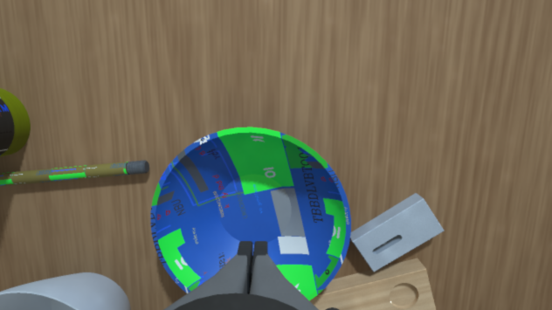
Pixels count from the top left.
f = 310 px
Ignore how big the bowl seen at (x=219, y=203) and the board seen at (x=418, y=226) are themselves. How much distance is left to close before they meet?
2.1 centimeters
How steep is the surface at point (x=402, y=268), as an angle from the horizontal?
90°
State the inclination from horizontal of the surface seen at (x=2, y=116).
90°
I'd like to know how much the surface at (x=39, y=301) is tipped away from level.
65°
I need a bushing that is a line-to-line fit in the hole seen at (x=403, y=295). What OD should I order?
2.2 centimeters
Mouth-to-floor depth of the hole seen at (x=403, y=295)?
0.4 centimeters
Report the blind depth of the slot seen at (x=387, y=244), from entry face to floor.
0.7 centimeters
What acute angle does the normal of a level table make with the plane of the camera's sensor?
80°
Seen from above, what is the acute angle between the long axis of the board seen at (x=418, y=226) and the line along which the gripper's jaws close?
35°
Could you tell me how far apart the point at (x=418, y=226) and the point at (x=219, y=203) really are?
15.2 centimeters
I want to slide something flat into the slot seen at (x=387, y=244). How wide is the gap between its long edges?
0.5 centimeters
